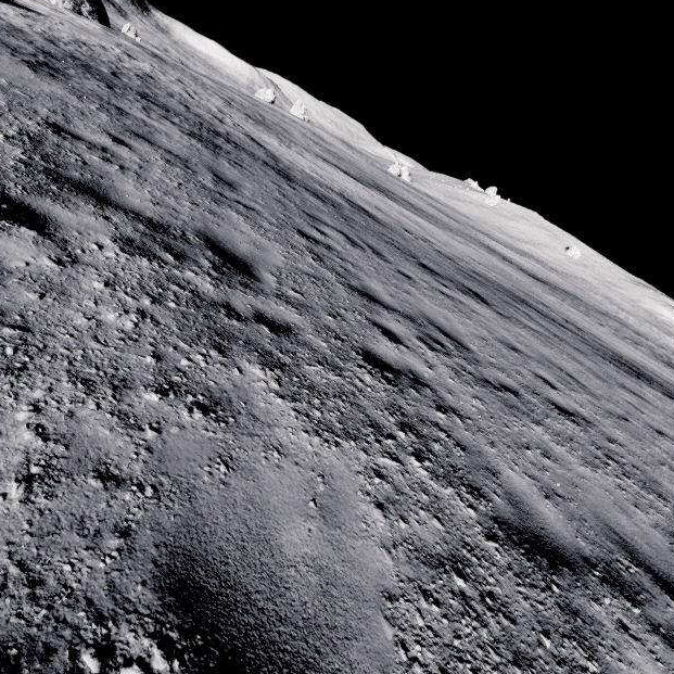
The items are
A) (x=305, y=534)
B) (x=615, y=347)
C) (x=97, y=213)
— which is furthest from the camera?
(x=615, y=347)

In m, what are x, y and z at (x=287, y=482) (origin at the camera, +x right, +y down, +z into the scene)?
(-0.30, 0.89, 2.14)

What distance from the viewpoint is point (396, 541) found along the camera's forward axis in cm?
219

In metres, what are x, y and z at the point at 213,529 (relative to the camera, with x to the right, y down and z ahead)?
(-0.60, 0.94, 1.71)

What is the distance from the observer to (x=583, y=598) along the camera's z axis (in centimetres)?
260

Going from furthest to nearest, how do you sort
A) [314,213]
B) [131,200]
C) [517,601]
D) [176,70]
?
[176,70] → [314,213] → [131,200] → [517,601]

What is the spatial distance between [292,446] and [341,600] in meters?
0.92

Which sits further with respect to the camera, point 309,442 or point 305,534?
point 309,442

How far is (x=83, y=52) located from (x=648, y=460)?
70.2 ft

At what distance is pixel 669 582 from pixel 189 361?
4.89 m

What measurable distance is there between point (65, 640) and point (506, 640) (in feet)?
7.16

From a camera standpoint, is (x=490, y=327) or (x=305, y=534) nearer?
(x=305, y=534)

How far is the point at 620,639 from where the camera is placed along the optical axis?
244cm

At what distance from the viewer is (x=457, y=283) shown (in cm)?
1134

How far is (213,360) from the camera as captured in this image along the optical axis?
2.70 m

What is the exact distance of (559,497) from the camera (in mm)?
3644

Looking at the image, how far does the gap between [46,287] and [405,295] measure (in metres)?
5.91

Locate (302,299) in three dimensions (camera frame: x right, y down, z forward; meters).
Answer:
(-0.45, -0.50, 4.51)

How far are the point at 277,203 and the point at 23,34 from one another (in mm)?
10362

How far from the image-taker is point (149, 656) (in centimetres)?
126

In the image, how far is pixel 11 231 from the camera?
2.77 m

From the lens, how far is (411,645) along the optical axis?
1728mm

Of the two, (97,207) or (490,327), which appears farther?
(490,327)
